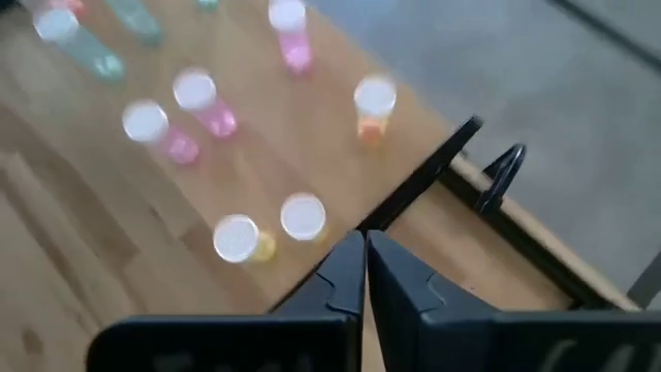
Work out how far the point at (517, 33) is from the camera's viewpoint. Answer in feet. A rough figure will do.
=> 5
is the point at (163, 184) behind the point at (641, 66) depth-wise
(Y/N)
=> N
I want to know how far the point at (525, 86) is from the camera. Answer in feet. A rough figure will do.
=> 4
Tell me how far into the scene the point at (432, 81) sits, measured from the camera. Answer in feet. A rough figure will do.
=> 5
